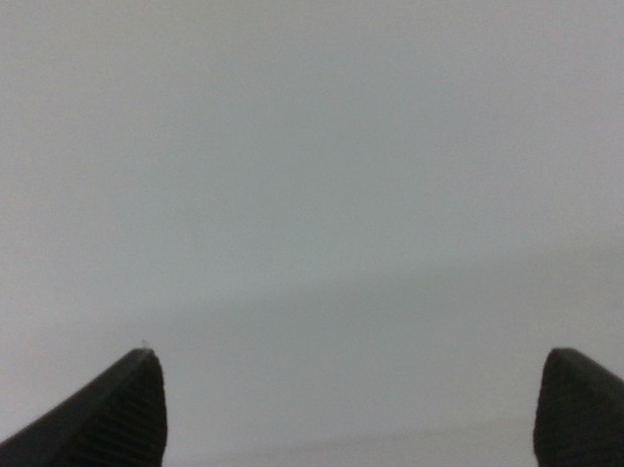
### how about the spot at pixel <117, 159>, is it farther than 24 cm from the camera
Yes.

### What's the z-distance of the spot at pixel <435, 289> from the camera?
About 58.9 cm.

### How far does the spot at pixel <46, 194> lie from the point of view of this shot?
About 59.1 cm.

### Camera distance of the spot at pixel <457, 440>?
About 61.9 cm.

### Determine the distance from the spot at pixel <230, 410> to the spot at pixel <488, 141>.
About 37.5 cm.

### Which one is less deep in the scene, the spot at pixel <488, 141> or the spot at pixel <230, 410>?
The spot at pixel <488, 141>.

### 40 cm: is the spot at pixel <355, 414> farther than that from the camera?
Yes.

